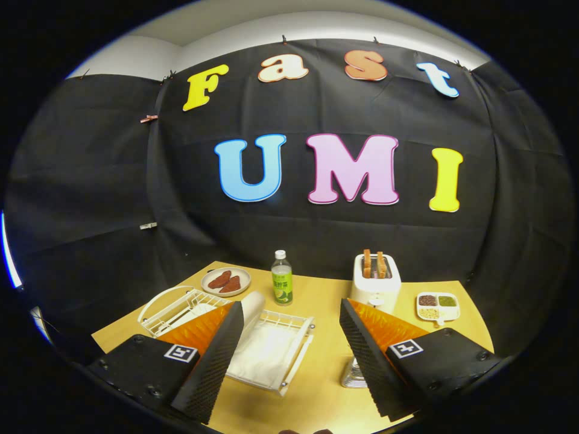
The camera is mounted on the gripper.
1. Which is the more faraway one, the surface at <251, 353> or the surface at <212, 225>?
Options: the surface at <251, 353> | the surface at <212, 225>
the surface at <212, 225>
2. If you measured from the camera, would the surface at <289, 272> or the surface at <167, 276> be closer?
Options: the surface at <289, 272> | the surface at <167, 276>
the surface at <289, 272>
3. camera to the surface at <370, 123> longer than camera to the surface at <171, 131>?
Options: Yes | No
No
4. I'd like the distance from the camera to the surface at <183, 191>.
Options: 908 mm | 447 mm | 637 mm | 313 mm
908 mm
